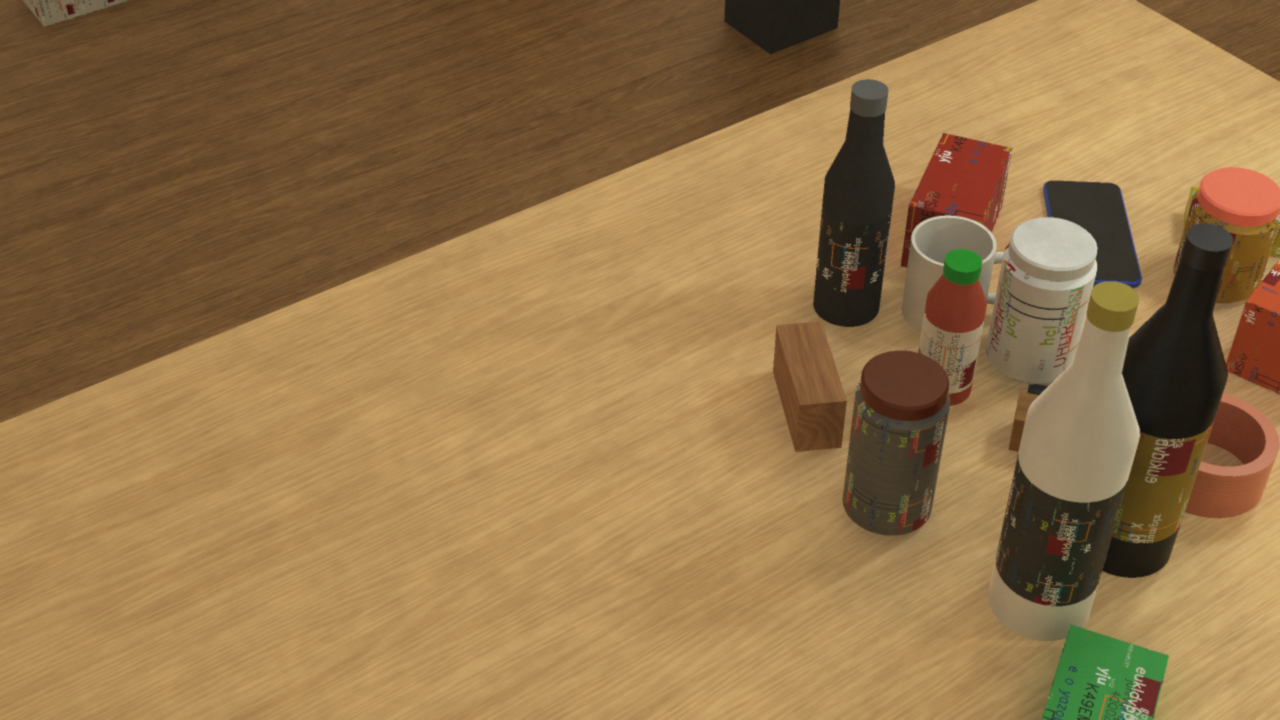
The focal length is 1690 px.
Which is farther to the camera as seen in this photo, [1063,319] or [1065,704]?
[1063,319]

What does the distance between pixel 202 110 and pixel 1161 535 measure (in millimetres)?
2157

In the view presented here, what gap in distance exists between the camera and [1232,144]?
5.633ft

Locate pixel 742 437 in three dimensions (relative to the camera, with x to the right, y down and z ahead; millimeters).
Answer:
(85, 64, 1403)

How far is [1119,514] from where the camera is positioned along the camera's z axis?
49.30 inches

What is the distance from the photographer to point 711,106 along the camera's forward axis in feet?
9.831

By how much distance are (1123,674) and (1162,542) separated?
0.128 meters

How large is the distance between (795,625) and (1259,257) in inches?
22.53

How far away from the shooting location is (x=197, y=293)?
2612 mm

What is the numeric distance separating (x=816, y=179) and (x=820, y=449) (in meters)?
0.377

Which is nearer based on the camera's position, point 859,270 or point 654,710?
point 654,710

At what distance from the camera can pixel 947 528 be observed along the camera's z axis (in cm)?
132.8

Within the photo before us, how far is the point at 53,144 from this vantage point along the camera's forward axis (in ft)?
9.536

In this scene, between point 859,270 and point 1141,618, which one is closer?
point 1141,618

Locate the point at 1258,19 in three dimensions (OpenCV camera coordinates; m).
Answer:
(1.181, -0.650, 3.219)

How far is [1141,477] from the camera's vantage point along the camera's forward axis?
122.0cm

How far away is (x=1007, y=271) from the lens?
1.396 m
